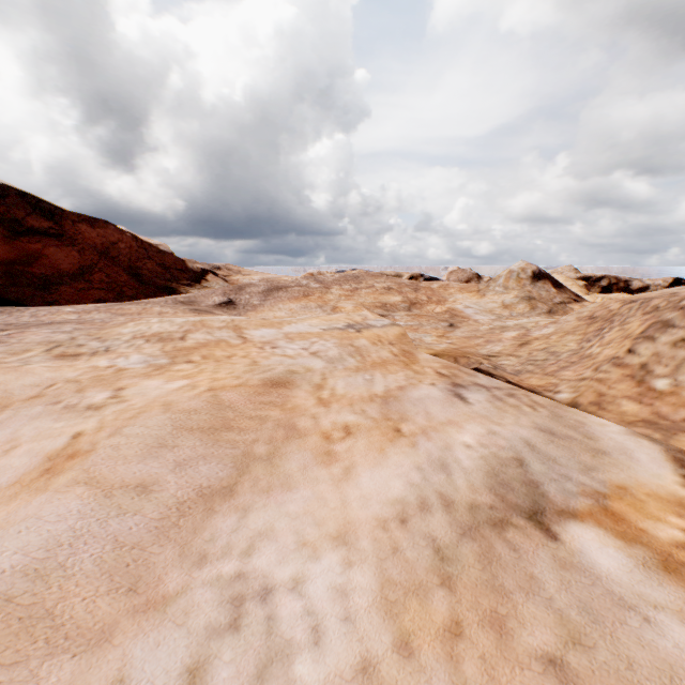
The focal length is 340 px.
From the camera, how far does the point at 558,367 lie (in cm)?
649

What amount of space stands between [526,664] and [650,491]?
81.4 inches

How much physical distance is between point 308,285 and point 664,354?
16975mm

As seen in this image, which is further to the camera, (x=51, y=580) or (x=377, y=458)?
(x=377, y=458)

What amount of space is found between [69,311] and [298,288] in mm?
10685

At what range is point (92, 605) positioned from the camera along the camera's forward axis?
1791 millimetres

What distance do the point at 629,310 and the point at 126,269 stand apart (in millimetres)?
29376

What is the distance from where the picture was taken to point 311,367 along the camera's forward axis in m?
5.12

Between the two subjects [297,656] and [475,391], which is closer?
[297,656]

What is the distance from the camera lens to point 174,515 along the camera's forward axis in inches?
93.6

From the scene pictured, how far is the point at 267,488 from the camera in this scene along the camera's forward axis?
264 cm

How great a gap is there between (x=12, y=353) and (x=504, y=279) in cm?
2322

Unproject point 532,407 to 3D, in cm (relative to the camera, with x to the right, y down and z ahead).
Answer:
(230, 78, 414)

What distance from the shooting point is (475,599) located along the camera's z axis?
1811 mm

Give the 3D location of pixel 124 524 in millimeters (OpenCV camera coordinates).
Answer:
(-1431, 1199, 2250)

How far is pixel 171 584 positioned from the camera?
6.27 ft

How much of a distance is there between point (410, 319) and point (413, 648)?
1471cm

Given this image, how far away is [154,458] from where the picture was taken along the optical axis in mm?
2863

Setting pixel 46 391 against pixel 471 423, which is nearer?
pixel 471 423

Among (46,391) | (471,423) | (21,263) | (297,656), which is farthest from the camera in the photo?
(21,263)

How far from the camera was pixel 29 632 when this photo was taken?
165cm

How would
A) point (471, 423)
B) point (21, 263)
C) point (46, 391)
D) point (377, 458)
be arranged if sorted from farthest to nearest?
point (21, 263)
point (46, 391)
point (471, 423)
point (377, 458)

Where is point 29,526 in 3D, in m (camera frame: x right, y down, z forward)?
(-1.96, 1.15, 2.15)
